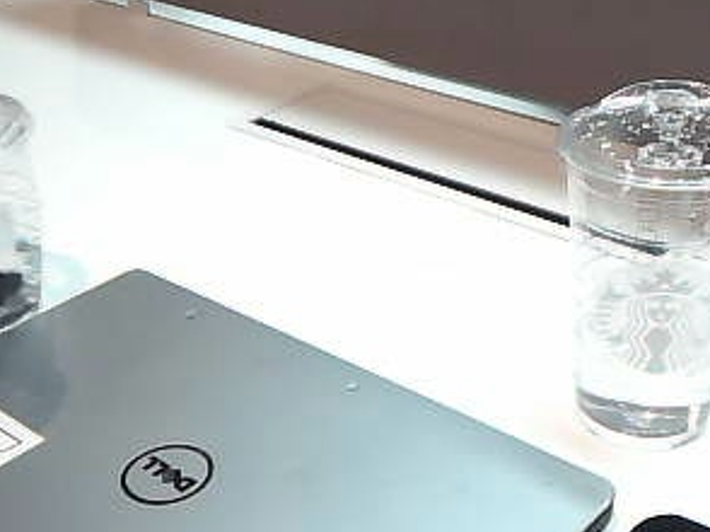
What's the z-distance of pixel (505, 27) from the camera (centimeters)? Approx. 86.1cm.
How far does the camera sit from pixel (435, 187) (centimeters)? Approx. 77.8cm.
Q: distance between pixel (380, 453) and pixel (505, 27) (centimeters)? Approx. 46.8cm.
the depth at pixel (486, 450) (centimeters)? Approx. 49.0cm.
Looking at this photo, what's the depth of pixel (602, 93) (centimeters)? Approx. 82.6cm.
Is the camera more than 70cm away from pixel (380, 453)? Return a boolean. False
